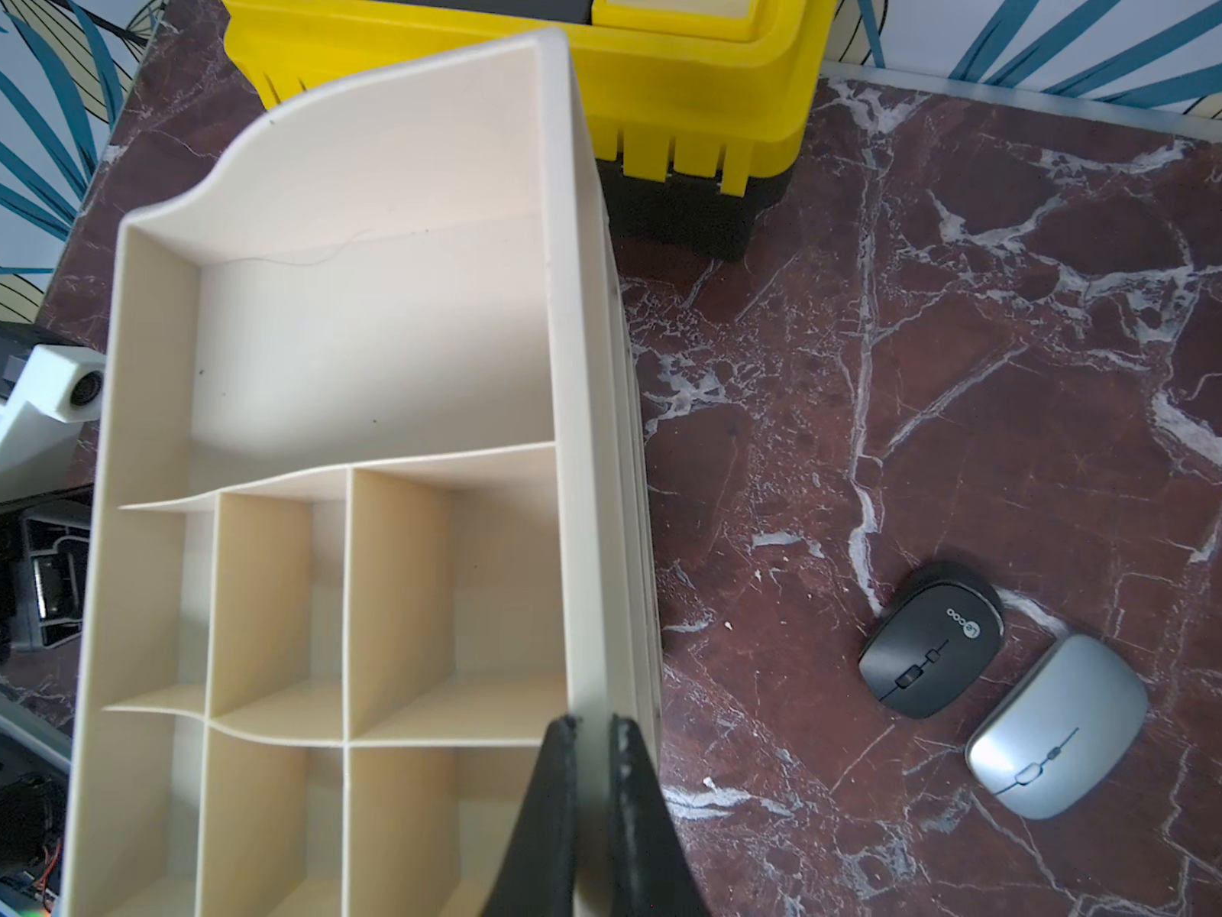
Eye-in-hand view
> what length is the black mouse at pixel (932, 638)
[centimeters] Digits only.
9.9
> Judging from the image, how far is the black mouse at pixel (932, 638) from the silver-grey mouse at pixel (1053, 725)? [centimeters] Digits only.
8.0
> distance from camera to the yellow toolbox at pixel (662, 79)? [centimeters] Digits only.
25.0
